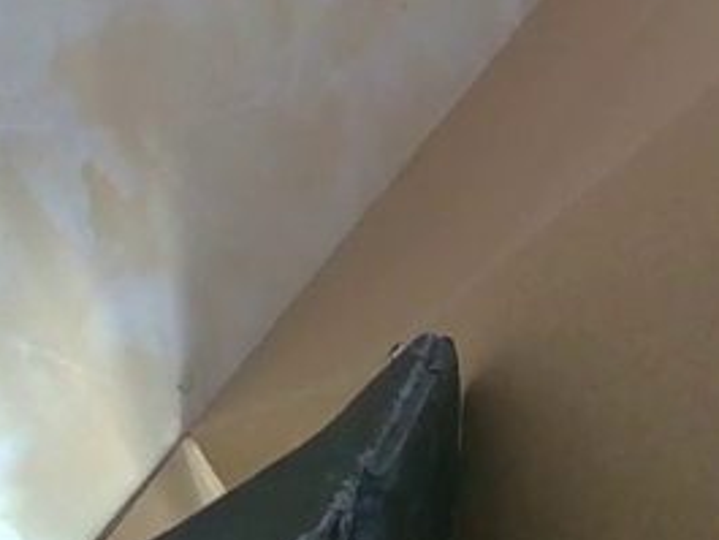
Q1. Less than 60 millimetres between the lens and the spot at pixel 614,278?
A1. No

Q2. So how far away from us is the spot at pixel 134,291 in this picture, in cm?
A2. Roughly 21.1 centimetres

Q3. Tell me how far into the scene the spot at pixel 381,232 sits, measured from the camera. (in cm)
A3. Roughly 24.4 centimetres

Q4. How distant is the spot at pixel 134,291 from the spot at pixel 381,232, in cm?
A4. Roughly 5.5 centimetres

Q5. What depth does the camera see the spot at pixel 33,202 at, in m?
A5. Roughly 0.193 metres

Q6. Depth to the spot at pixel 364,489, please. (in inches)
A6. Roughly 3.8 inches

